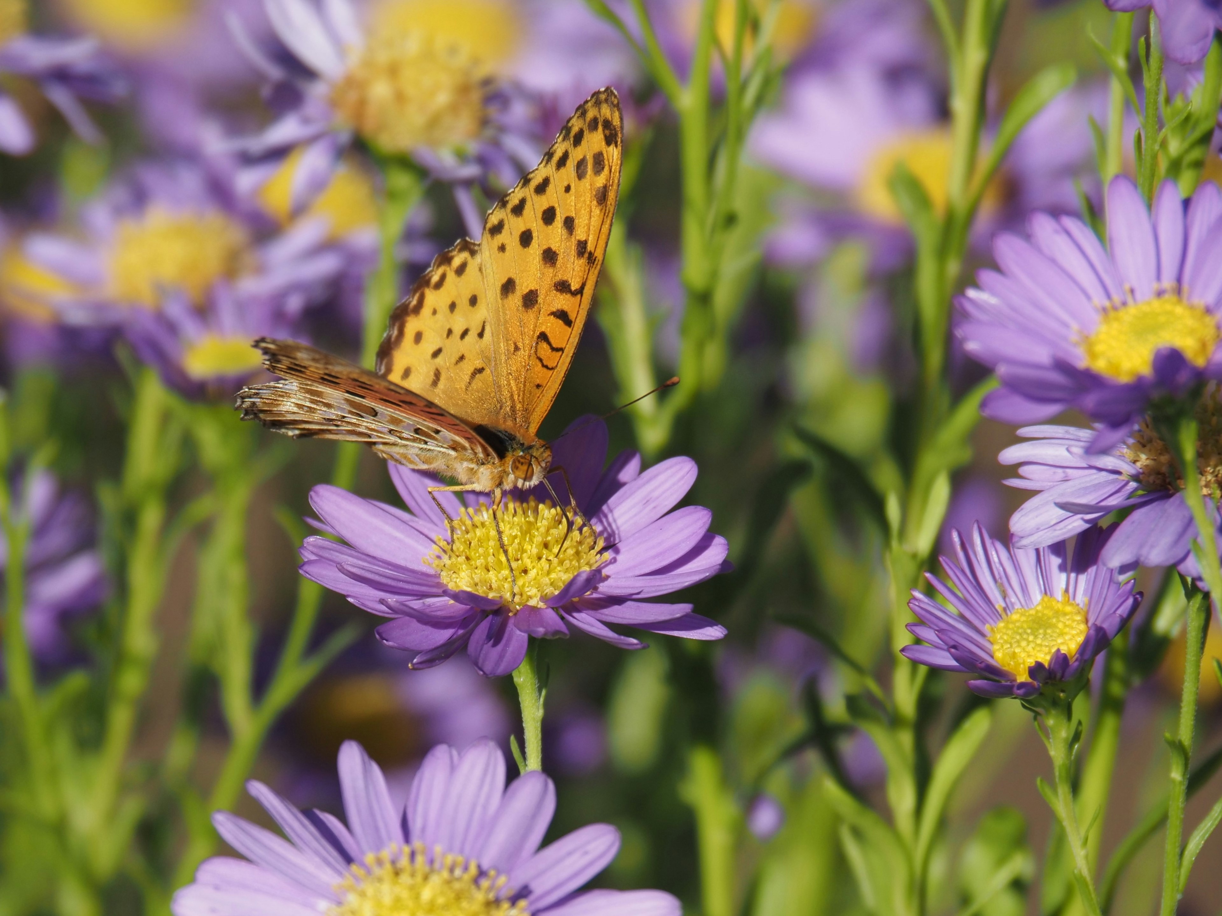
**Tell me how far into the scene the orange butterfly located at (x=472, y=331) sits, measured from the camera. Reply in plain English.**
Measured from the camera, the orange butterfly located at (x=472, y=331) is 17.8 cm away.

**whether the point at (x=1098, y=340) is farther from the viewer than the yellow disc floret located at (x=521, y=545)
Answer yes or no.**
no

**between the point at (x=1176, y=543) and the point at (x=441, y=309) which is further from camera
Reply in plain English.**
Of the point at (x=1176, y=543) and the point at (x=441, y=309), the more remote from the camera is the point at (x=441, y=309).

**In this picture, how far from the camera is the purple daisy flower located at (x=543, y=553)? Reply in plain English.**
The distance from the camera to the purple daisy flower located at (x=543, y=553) is 16.7 cm.

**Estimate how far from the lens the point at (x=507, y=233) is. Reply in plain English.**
The depth at the point at (x=507, y=233) is 17.0 cm.

